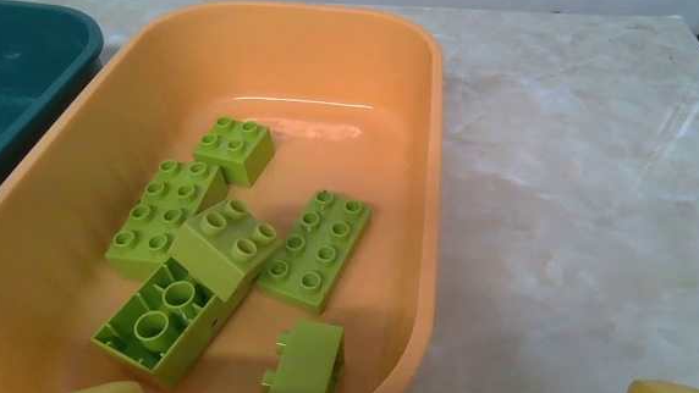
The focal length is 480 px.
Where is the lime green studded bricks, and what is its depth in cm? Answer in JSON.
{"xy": [313, 247], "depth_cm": 23.1}
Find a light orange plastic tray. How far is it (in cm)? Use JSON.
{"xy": [433, 171], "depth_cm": 18.7}
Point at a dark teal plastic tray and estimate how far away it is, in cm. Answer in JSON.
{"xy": [29, 62], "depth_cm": 28.6}
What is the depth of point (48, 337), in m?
0.194
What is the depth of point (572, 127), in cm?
31.8
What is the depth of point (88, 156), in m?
0.216
